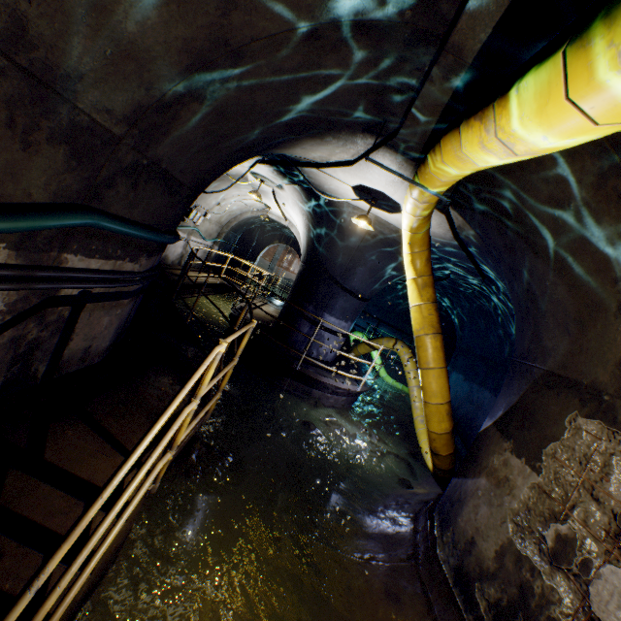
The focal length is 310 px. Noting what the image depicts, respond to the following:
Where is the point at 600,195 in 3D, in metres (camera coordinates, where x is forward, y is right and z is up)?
(2.41, 2.25, 0.89)

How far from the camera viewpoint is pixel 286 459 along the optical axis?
5.35 m

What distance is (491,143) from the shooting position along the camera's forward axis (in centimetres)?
164

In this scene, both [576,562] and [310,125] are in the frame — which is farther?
[310,125]

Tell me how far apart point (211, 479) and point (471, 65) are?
15.9 ft

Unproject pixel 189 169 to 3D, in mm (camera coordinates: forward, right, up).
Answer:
(3133, -1219, 1424)

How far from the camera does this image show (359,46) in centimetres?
233

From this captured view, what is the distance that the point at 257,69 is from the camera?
241cm

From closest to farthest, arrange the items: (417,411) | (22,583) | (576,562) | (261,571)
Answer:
(22,583) < (576,562) < (261,571) < (417,411)

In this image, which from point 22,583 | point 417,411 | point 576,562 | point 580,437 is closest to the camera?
point 22,583

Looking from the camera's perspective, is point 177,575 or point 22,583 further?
point 177,575

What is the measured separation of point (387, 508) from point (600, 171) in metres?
4.97

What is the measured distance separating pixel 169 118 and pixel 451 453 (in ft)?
18.8

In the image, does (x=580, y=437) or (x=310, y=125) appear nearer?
(x=580, y=437)

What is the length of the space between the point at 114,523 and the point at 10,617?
942mm

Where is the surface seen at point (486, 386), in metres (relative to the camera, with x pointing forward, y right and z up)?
(9.56, 5.42, -2.35)

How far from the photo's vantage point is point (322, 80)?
2.71 metres

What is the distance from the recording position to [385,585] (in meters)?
3.47

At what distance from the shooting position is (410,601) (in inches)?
130

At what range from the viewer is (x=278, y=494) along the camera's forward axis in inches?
175

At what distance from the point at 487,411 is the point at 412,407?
6.58 feet

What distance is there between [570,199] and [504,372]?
740 centimetres

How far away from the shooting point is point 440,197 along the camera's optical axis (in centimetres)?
339
